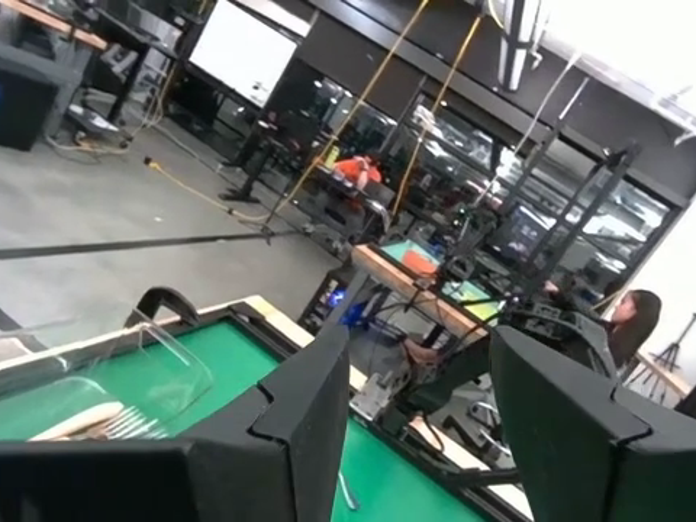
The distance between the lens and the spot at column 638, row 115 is 4.350 metres.
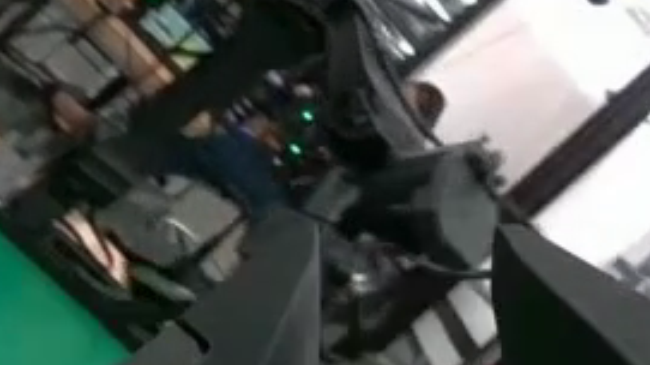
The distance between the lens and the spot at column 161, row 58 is 2.092 metres.
